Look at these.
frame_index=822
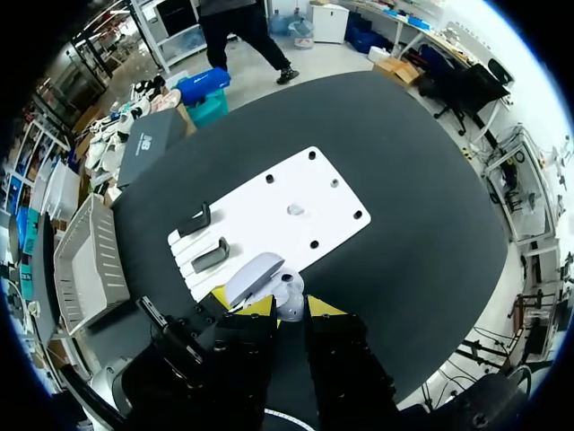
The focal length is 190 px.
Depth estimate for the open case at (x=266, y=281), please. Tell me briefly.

Estimated at 11.1 cm.

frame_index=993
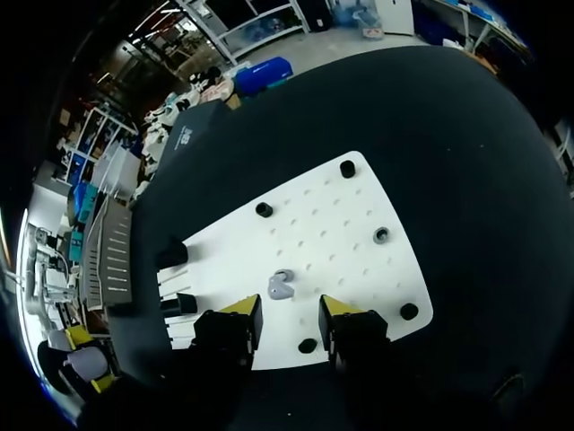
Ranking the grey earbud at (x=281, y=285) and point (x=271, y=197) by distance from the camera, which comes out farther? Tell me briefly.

It would be point (x=271, y=197).

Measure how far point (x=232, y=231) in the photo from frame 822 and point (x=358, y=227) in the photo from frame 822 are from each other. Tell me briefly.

That's roughly 18.8 cm.

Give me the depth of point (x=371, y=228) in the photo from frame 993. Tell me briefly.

Approximately 13.6 cm.

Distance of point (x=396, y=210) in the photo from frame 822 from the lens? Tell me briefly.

Point (x=396, y=210) in the photo from frame 822 sits about 28.6 cm away.

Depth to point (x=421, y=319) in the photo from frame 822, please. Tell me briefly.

I'd estimate 24.4 cm.

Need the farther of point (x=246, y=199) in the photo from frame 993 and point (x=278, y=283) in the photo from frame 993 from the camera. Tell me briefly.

Point (x=246, y=199) in the photo from frame 993 sits farther back.

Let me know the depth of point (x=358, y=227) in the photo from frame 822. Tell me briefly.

About 27.2 cm.

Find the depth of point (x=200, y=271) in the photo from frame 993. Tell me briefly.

Roughly 18.8 cm from the viewpoint.

